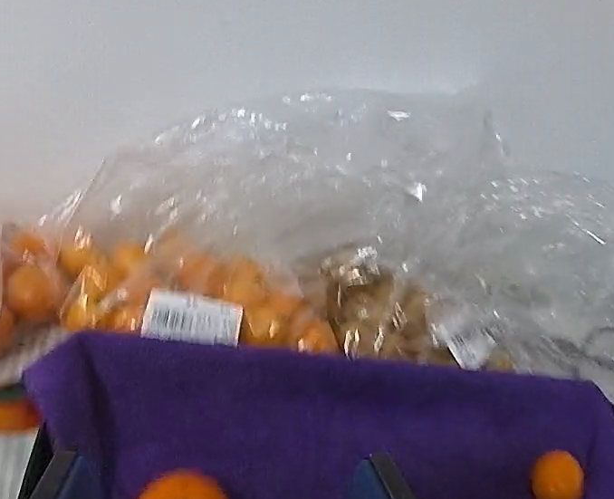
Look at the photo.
how much farther is pixel x=419, y=51 compared to the purple cloth @ x=321, y=417
Give it in cm. Roughly is fine. Leave out the unit.
8
what's the gap in depth from pixel x=116, y=428 to pixel x=454, y=139
Give it in cm. Roughly is fine. Leave out the unit.
13
Tell me how far it is between the purple cloth @ x=321, y=417 and pixel x=419, y=51. Give it in cm. Roughly is fine. Leave out the unit.
25
Out of pixel x=273, y=84 and pixel x=429, y=459, which one is the farther away?
pixel x=273, y=84
I'd like the distance from the camera to pixel x=206, y=284. Give it in cm. Roughly is fine. Leave out the unit.
33
Based on this photo, what's the distance between pixel x=273, y=84 and pixel x=429, y=459 in cm? Roughly is fine. Leave out the unit.
25
Measure pixel x=206, y=284 to pixel x=116, y=428, straight line. Give it in cm. Roughly is fine. Leave out the unit.
10
